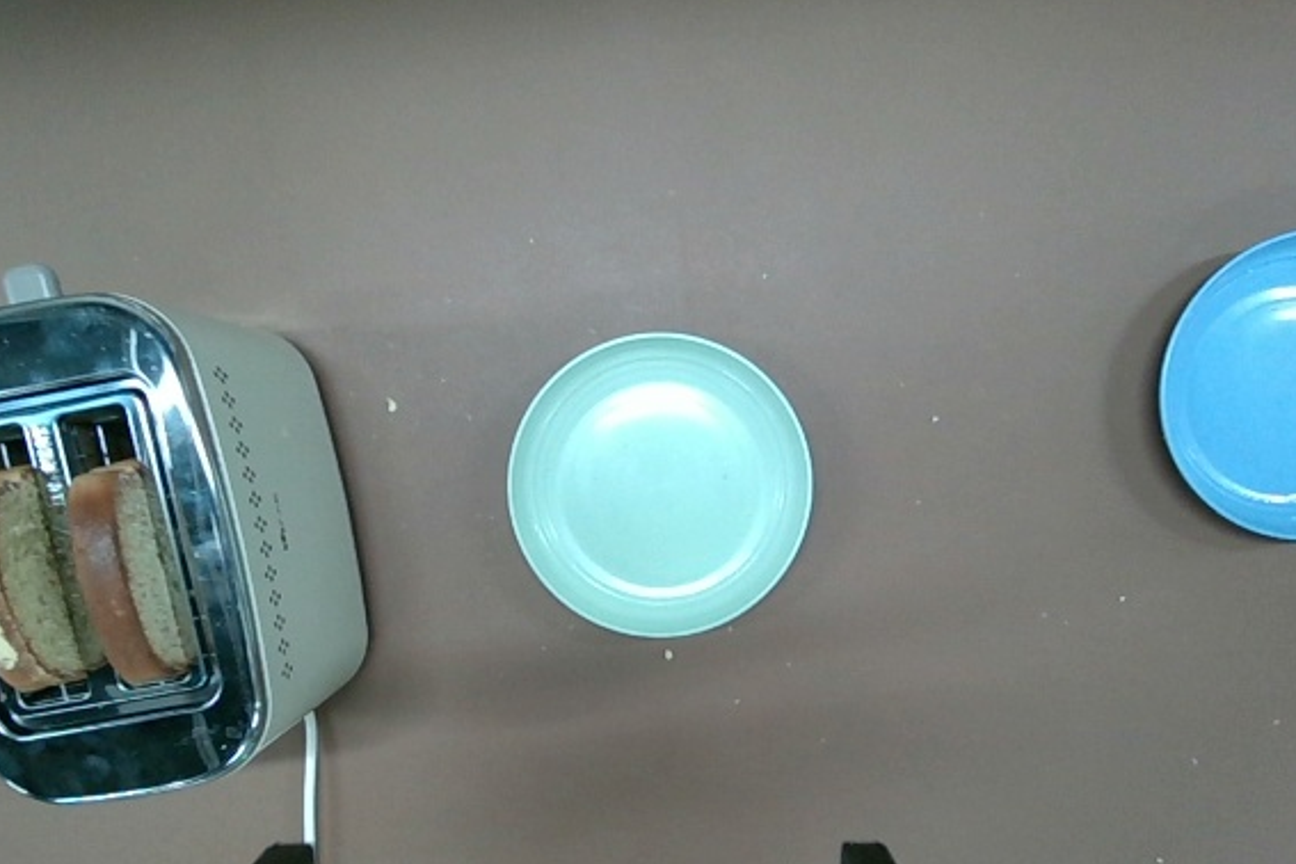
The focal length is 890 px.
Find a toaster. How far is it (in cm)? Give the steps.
Pixel: (65, 385)
Edges: (76, 296), (198, 782)
Size in pixels = √((198 - 76)² + (782 - 296)²) = 501 px
Real size ≈ 24.4 cm
Depth = focal length × real size / size in pixels = 890 × 24.4 / 501 = 43.3 cm
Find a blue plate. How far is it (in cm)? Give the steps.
Pixel: (1262, 362)
Edges: (1260, 245), (1260, 533)
Size in pixels = 533 - 245 = 288 px
Real size ≈ 18.5 cm
Depth = focal length × real size / size in pixels = 890 × 18.5 / 288 = 57.2 cm
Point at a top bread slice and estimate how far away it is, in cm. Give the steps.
Pixel: (131, 579)
Edges: (98, 469), (157, 678)
Size in pixels = √((157 - 98)² + (678 - 469)²) = 217 px
Real size ≈ 10.0 cm
Depth = focal length × real size / size in pixels = 890 × 10.0 / 217 = 41.0 cm
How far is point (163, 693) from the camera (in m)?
0.439
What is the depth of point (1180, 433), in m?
0.575
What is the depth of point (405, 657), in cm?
61.6
